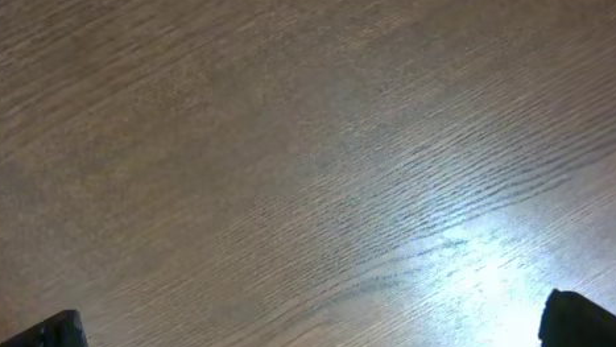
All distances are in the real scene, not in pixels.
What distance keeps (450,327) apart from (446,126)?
13.0 cm

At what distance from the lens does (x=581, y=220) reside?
0.280 meters

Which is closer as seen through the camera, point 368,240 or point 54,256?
point 54,256

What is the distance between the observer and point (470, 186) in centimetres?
25.6

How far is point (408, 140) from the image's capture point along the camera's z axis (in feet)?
0.790

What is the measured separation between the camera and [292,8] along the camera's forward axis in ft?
0.696

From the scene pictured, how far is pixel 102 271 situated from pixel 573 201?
283 mm

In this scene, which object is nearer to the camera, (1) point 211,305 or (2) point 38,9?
(2) point 38,9

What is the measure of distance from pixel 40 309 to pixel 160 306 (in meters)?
0.060

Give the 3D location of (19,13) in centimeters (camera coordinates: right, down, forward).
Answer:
(-12.9, -7.1, 18.6)

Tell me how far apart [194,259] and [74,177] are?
0.240 feet

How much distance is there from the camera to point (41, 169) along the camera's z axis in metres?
0.201

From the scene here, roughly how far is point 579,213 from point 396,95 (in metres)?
0.150

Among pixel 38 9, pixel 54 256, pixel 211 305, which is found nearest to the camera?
pixel 38 9

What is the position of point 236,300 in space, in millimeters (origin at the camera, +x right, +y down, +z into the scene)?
(-40, 71, 238)

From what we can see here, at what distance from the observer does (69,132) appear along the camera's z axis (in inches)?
7.91

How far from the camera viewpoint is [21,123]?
0.195 metres

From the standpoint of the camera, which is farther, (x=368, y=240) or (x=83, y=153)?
(x=368, y=240)

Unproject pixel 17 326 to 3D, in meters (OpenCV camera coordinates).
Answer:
(-0.151, 0.080, 0.215)

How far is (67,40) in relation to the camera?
0.632 ft

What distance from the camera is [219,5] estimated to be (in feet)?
0.670

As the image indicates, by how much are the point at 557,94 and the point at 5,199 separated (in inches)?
11.97

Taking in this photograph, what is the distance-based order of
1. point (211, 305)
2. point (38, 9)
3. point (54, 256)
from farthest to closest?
1. point (211, 305)
2. point (54, 256)
3. point (38, 9)
